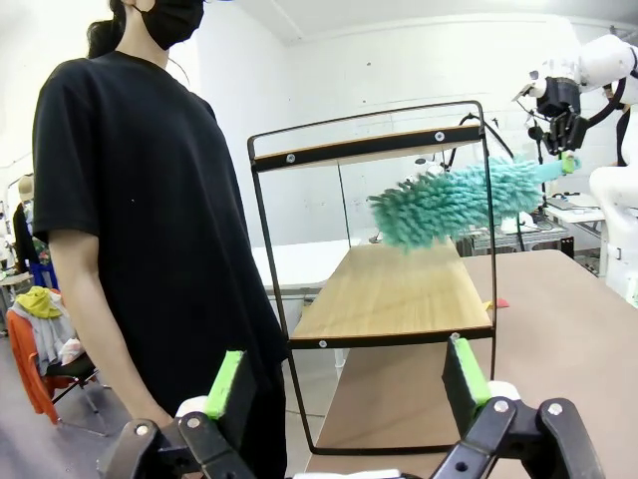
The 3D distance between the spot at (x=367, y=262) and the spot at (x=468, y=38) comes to 11.0 feet.
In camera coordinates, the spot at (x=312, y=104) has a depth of 10.7 feet.
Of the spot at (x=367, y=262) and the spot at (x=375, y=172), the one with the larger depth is the spot at (x=375, y=172).
